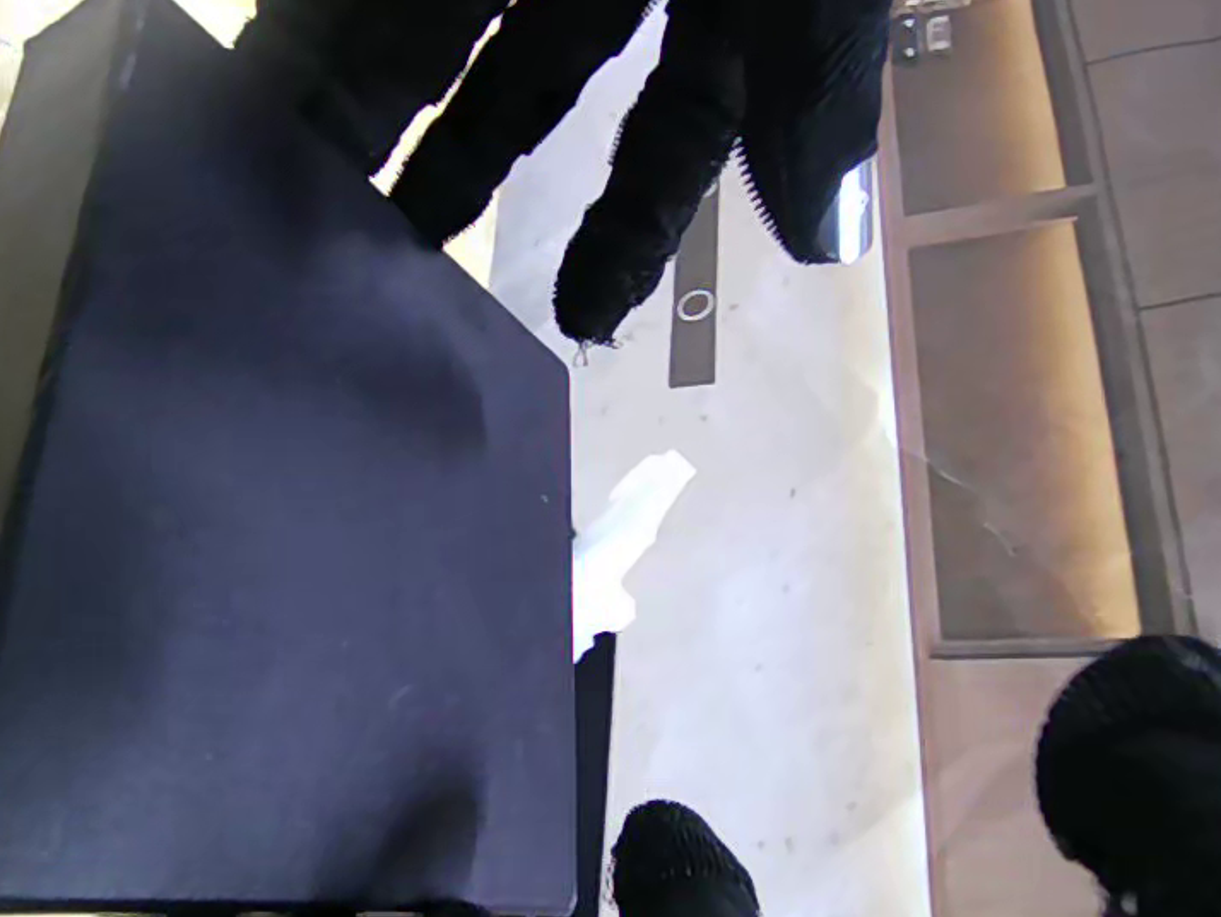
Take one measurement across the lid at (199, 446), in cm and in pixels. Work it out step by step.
Real size ≈ 12.2 cm
Edge pixels: (195, 904), (204, 30)
Apparent size = sqrt((204 - 195)^2 + (904 - 30)^2) = 874 px
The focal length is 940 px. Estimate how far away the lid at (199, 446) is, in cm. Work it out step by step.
Depth = focal length * real size / apparent size = 940 * 12.2 / 874 = 13.1 cm
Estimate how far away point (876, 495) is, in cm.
64.6
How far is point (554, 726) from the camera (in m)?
0.181
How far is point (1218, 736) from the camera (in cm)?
7.3
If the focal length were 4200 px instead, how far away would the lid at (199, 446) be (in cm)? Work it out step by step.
Depth = focal length * real size / apparent size = 4200 * 12.2 / 874 = 58.6 cm
